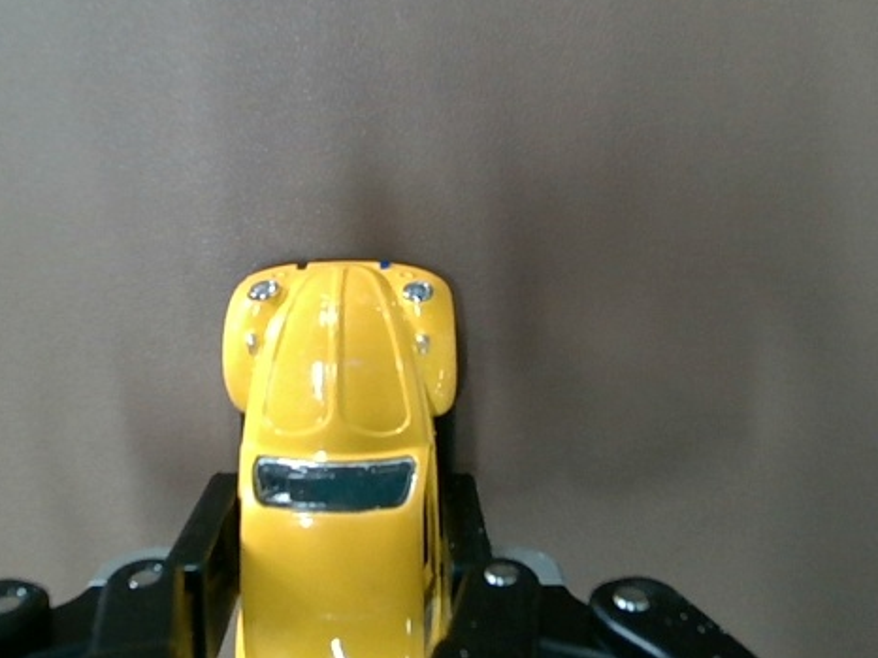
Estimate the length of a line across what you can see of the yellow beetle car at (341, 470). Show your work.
Real span ≈ 3.7 cm
Opposite edges: (240, 470), (436, 470)
Span in the image = 436 − 240 = 196 px
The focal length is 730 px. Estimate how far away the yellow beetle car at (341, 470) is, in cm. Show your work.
Distance from the camera = focal length × real span ÷ span in the image = 730 × 3.7 ÷ 196 = 13.8 cm
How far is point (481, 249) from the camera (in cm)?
15.9
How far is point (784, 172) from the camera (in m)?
0.15
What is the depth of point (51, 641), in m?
0.11
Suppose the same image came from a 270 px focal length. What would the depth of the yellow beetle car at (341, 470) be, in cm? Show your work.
Distance from the camera = focal length × real span ÷ span in the image = 270 × 3.7 ÷ 196 = 5.1 cm
